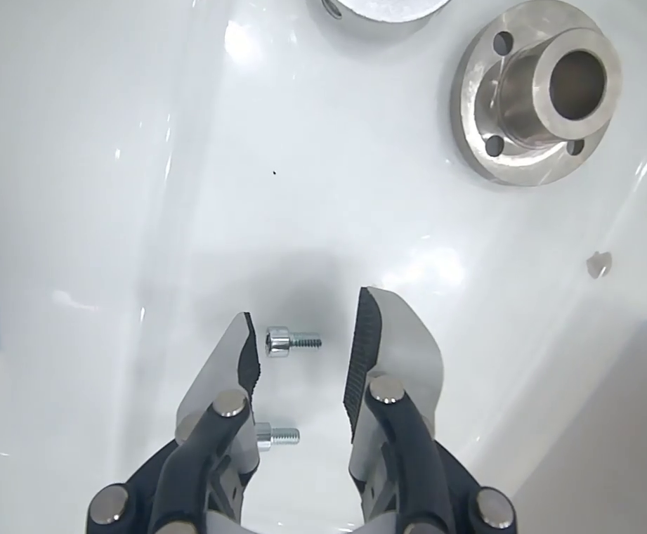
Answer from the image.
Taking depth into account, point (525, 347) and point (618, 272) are 5 centimetres apart.
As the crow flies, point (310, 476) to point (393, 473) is 13 centimetres.
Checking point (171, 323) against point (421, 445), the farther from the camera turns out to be point (171, 323).
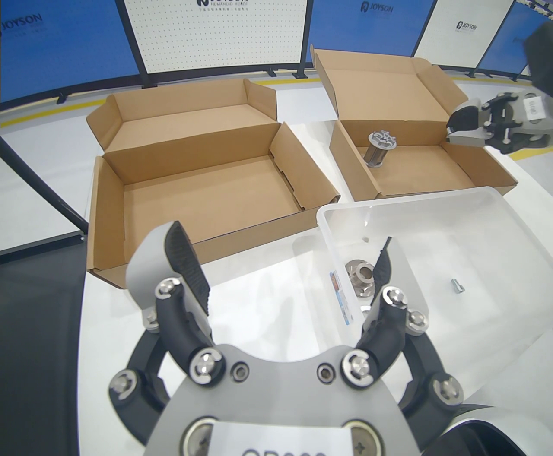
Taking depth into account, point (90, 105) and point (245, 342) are 211 centimetres apart.
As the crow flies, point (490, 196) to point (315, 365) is 42 centimetres.
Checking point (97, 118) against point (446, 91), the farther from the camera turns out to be point (446, 91).
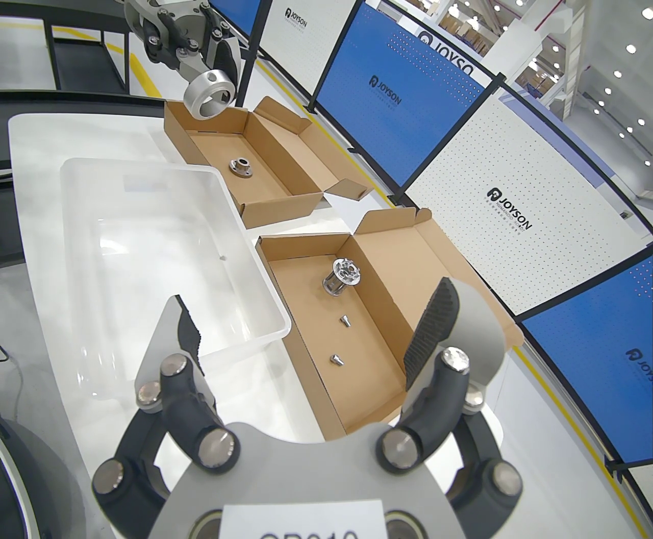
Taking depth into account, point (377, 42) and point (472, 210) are 166 centimetres apart.
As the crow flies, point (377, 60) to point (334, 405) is 266 centimetres.
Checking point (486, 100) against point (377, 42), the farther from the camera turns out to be point (377, 42).
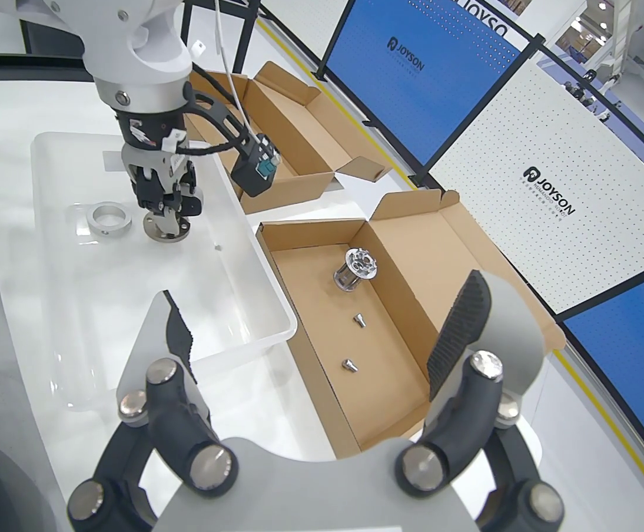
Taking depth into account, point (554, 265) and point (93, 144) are 224 centimetres apart.
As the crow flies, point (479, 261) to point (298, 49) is 322 centimetres.
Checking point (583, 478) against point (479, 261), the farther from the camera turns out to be point (583, 478).
